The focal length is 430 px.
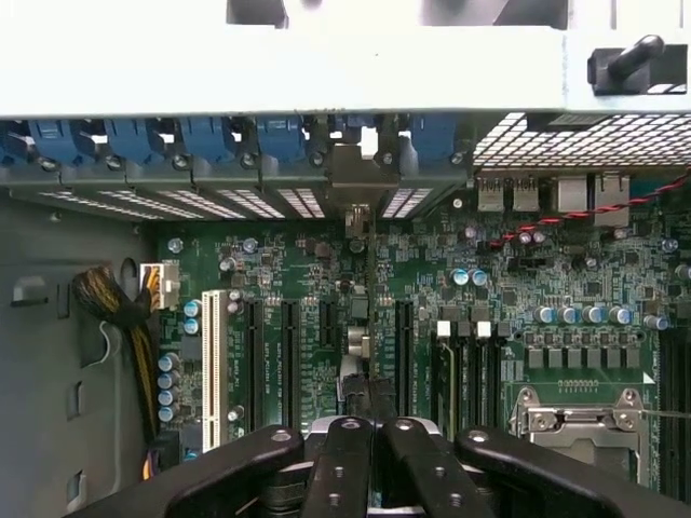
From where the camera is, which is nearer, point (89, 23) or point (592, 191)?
point (89, 23)

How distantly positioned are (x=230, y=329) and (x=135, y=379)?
2.18 inches

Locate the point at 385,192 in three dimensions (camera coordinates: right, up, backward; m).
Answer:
(0.014, 0.025, -0.146)

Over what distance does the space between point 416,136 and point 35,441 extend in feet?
0.56

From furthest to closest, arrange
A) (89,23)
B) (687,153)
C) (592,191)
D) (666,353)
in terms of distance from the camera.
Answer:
(666,353) → (592,191) → (687,153) → (89,23)

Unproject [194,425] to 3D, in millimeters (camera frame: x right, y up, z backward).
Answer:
(-81, -88, -230)

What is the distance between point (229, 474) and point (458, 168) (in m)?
0.10

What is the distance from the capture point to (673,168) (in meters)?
0.20

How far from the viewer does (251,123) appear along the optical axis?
12.2cm

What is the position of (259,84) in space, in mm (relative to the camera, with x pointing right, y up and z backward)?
(-17, 35, -83)

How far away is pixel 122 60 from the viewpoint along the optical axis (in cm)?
8.3

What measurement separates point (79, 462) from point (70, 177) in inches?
4.97

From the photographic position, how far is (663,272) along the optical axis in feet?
0.75

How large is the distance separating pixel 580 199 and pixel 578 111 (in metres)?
0.14

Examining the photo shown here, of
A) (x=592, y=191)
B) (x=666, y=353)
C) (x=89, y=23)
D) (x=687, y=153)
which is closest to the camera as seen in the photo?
(x=89, y=23)

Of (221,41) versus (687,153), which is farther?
(687,153)

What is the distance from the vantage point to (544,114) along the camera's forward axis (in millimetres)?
97

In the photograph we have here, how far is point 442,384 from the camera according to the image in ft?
0.72

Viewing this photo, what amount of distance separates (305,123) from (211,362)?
148 millimetres

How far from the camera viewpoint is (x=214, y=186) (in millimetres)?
133

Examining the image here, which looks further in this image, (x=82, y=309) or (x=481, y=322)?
(x=481, y=322)

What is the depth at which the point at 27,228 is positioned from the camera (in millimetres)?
150

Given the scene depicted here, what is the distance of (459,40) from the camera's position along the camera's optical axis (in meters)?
0.08
